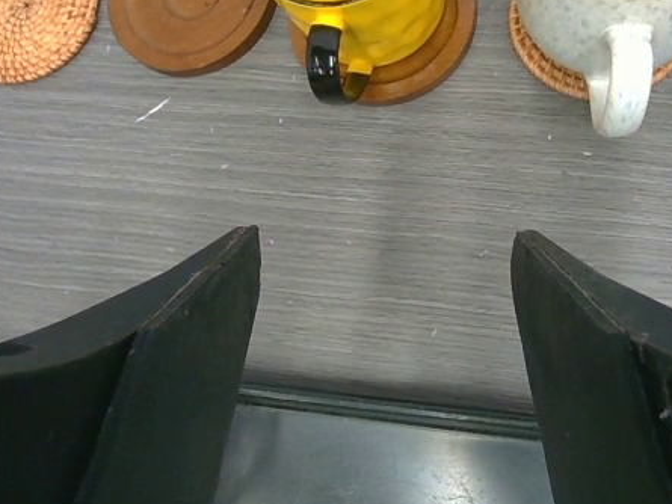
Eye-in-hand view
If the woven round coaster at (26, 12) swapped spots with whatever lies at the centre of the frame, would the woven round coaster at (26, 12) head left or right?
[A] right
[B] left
A
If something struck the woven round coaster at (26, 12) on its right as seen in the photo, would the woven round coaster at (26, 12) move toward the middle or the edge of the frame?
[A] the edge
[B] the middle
A
